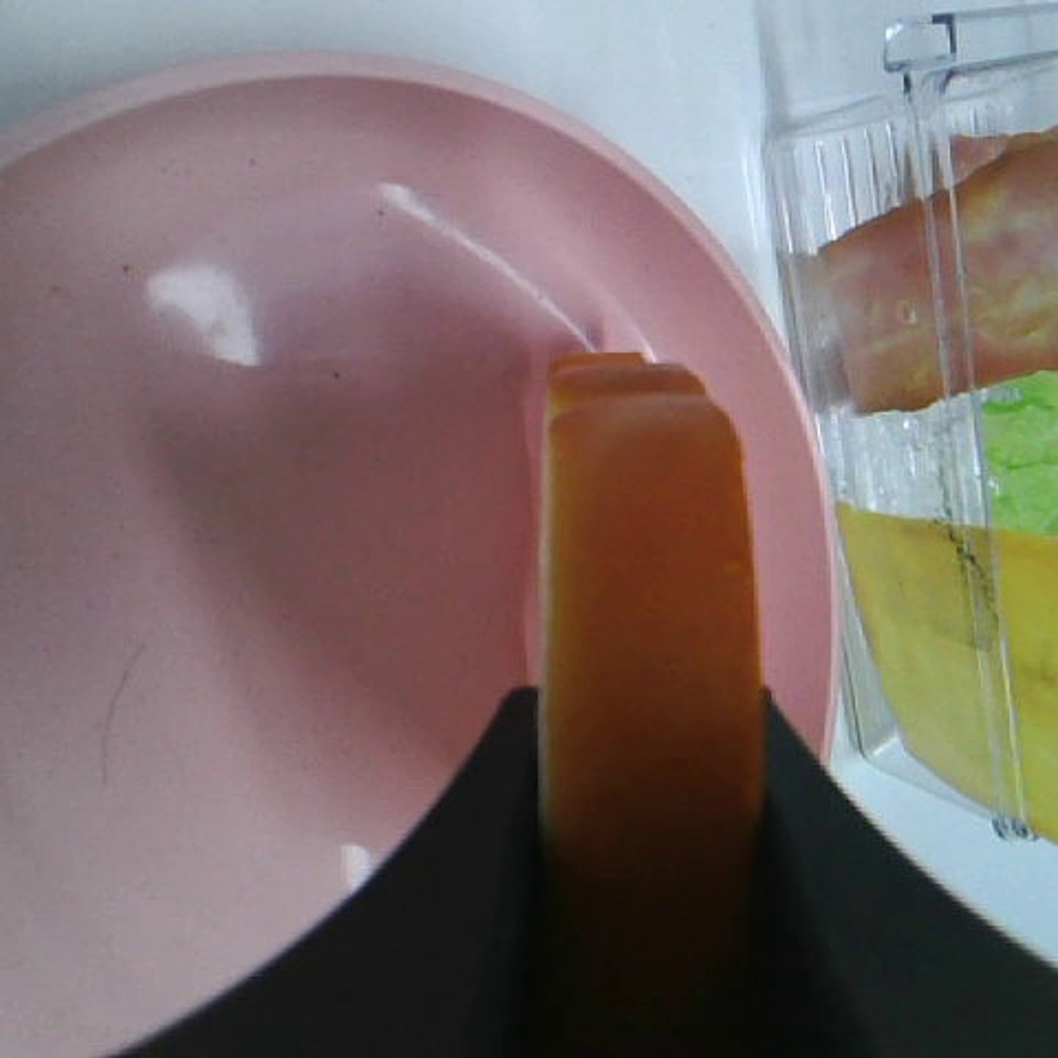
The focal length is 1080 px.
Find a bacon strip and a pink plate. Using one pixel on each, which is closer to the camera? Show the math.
Bacon strip: pixel (1048, 247), depth ≈ 21.8 cm
Pink plate: pixel (250, 298), depth ≈ 17.3 cm
Compare the depths: 17.3 < 21.8
Closer to the camera: pink plate
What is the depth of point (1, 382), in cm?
14.9
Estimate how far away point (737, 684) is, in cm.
8.6
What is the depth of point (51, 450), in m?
0.15
